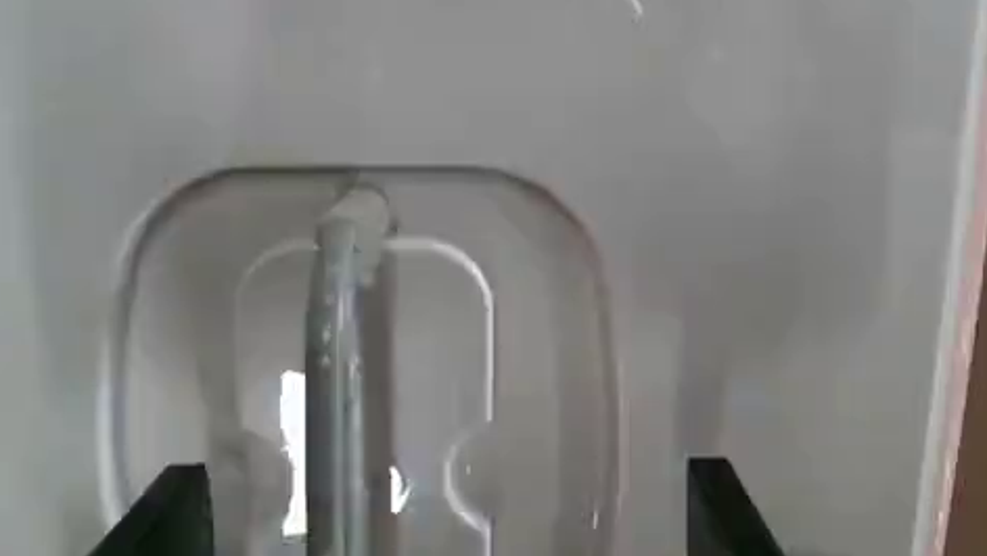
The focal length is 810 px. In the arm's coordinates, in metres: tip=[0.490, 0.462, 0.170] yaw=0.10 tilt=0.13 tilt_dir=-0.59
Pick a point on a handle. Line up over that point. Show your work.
Handle: at (337, 452)
Spot straight below the gripper: (453, 439)
Gap right in the picture: about -0.023 m
Gap up in the picture: about 0.001 m
Picture right, in the arm's axes = (cos(yaw), sin(yaw)) = (cos(0.10), sin(0.10)) = (0.995, 0.100)
Picture up, in the arm's axes = (-sin(yaw), cos(yaw)) = (-0.100, 0.995)
Move = gap right * picture right + gap up * picture up = -0.023 * (0.995, 0.100) + 0.001 * (-0.100, 0.995) = (-0.023, -0.001) m
Target = tip + move = (0.490, 0.462) + (-0.023, -0.001) = (0.467, 0.461) m
Distance to move = sqrt((-0.023)^2 + (-0.001)^2) = 0.023 m
Lined up before the move (within 0.02 m)? 0.023 >= 0.02, so no
